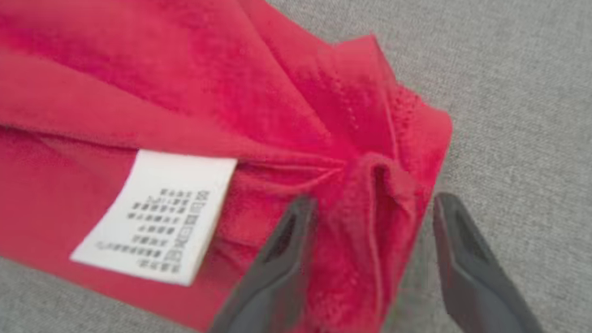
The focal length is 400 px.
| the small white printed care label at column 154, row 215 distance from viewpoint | 0.10 m. |
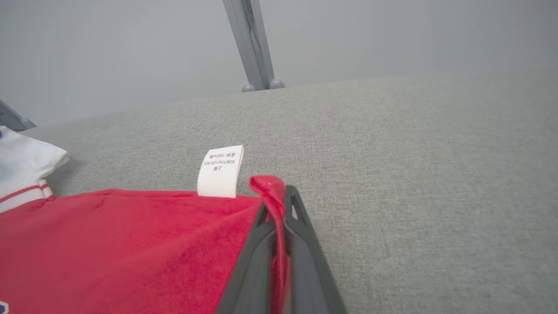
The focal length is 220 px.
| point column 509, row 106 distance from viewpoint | 0.19 m. |
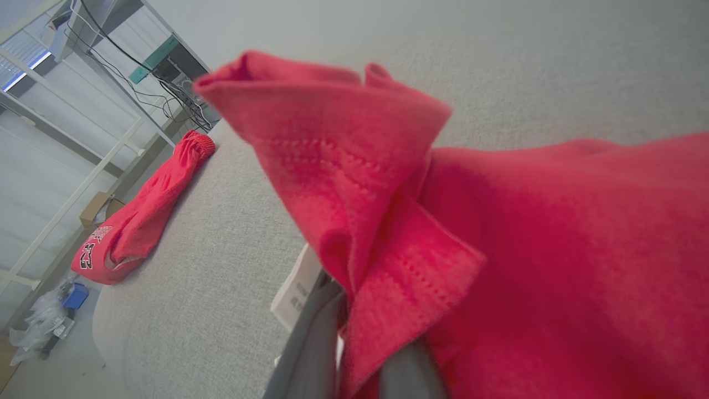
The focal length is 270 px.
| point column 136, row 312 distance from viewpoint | 0.27 m. |
